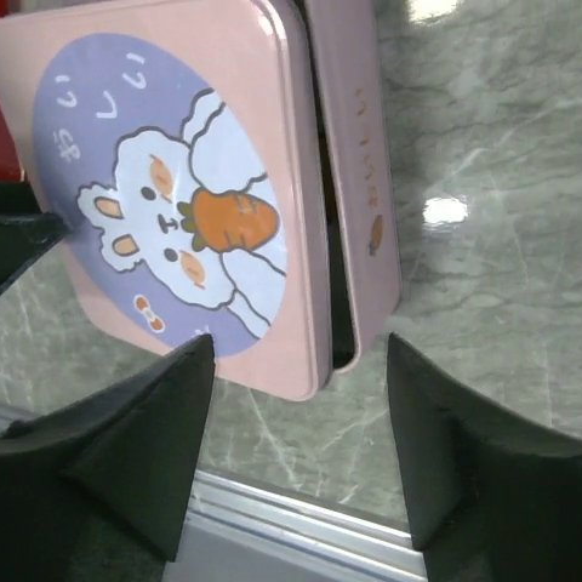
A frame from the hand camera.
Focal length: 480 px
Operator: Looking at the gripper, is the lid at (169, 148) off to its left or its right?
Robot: left
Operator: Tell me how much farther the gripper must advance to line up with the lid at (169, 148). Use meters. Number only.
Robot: 0.094
